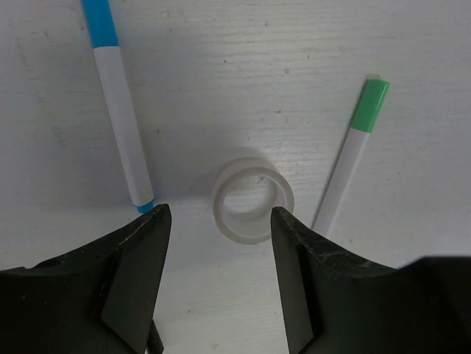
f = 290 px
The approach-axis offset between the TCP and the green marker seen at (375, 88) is 2.6 inches.
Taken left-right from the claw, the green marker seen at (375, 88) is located 3.6 inches to the right.
